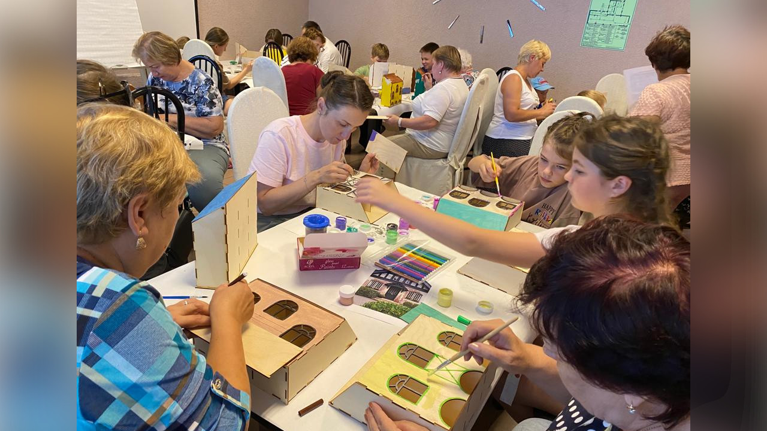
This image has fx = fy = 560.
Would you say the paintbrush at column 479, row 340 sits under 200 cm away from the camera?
Yes

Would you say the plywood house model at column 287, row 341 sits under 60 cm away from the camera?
No

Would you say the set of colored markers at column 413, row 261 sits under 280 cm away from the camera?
Yes

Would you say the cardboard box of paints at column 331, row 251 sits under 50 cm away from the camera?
No

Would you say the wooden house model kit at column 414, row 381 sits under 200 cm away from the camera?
Yes

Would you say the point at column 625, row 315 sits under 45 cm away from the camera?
No

